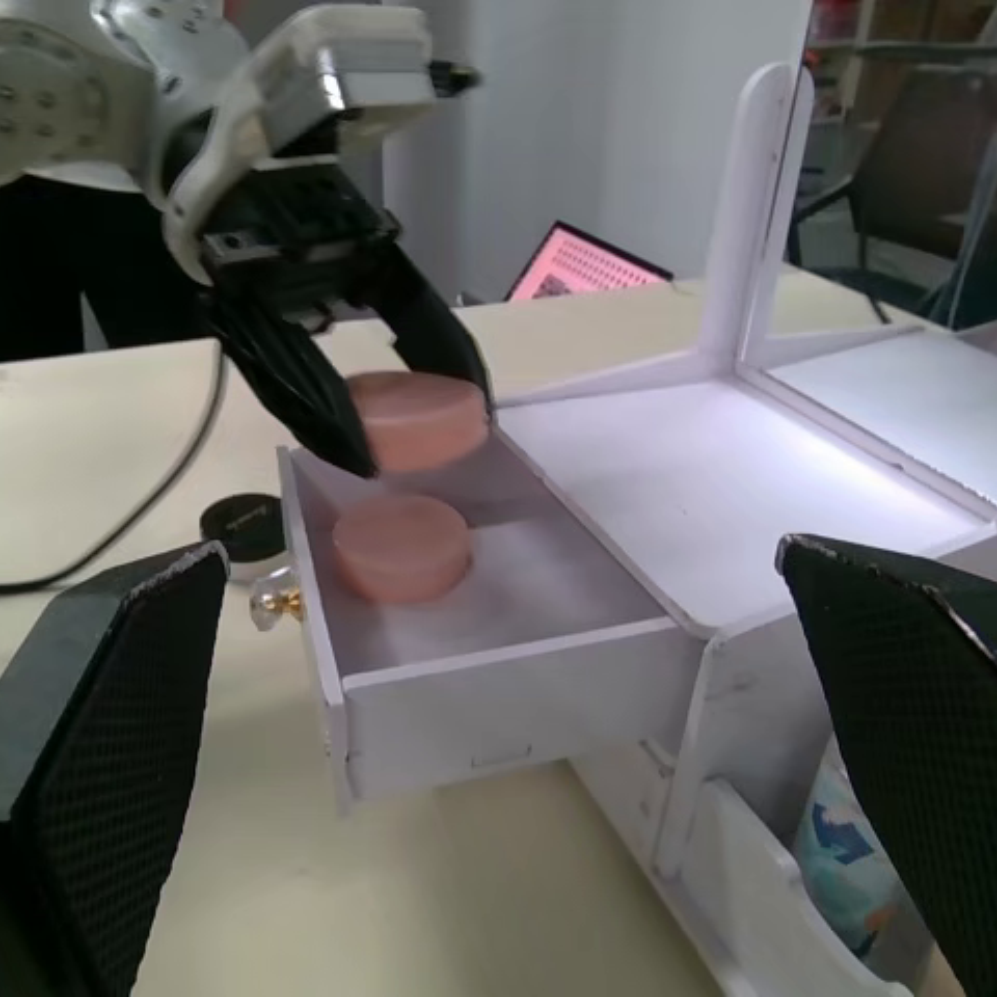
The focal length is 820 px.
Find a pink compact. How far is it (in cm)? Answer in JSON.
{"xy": [401, 545], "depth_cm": 29.5}
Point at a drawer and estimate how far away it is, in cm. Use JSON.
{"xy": [549, 659], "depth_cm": 21.6}
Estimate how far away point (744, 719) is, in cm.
23.0
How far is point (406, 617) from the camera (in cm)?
28.7
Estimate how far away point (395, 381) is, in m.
0.28
